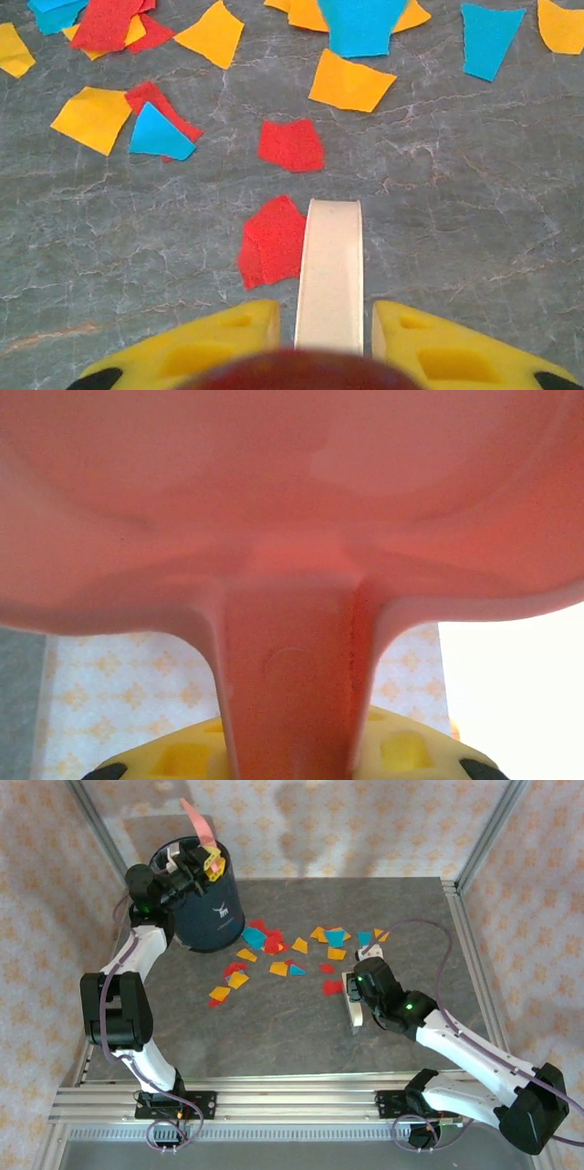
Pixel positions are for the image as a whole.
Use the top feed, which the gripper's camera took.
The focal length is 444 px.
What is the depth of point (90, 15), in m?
0.356
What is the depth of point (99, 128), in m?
0.312
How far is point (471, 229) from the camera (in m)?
0.267
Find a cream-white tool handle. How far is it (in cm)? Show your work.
Location: (332, 267)
Endpoints: (300, 272), (363, 277)
Span in pixels = sqrt((363 - 300)^2 + (277 - 272)^2) = 63 px
Real span: about 2.3 cm
Distance = focal length * real span / span in pixels = 444 * 2.3 / 63 = 16.2 cm
